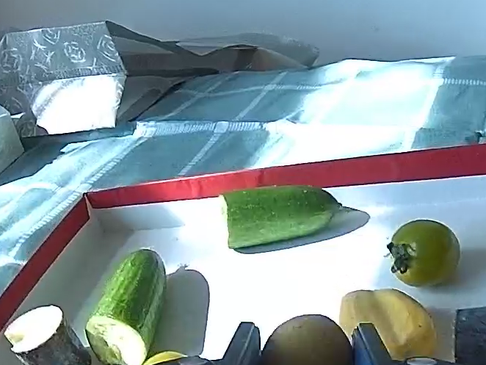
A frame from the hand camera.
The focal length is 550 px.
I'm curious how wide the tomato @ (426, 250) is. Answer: Approximately 0.04 meters
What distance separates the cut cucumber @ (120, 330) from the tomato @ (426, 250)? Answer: Approximately 0.15 meters
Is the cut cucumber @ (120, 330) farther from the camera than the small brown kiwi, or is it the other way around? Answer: The cut cucumber
